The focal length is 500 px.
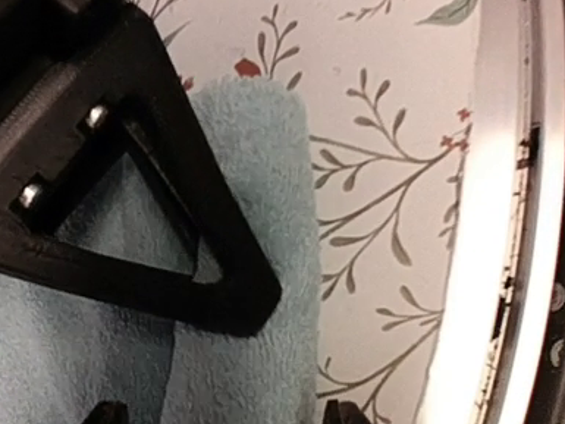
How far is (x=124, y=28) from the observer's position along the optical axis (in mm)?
97

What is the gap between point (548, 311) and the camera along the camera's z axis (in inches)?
5.57

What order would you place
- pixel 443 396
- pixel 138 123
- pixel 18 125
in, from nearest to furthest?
pixel 18 125 → pixel 138 123 → pixel 443 396

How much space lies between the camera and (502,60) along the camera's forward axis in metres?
0.149

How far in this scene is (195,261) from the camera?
14.2 cm

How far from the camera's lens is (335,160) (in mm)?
155

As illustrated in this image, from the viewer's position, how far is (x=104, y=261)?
10.3 cm

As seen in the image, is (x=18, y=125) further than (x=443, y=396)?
No

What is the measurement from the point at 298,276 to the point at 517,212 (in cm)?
6.9

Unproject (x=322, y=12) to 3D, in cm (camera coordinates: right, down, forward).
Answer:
(1.5, -7.0, 16.6)

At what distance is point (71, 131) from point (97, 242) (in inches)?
2.82

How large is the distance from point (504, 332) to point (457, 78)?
8.0cm

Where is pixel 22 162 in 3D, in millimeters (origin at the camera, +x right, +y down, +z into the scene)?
(-51, -9, 88)

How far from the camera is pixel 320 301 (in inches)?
5.82

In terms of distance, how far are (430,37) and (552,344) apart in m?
0.108

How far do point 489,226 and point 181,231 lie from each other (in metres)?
0.092

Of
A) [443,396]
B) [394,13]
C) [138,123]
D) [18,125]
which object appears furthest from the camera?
[394,13]

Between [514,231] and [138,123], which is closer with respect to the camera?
[138,123]

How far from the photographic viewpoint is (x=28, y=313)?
15.6 centimetres

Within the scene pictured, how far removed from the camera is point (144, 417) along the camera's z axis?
0.454 ft

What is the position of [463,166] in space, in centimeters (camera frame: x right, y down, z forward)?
(5.5, -1.3, 14.5)

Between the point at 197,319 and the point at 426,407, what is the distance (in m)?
0.072
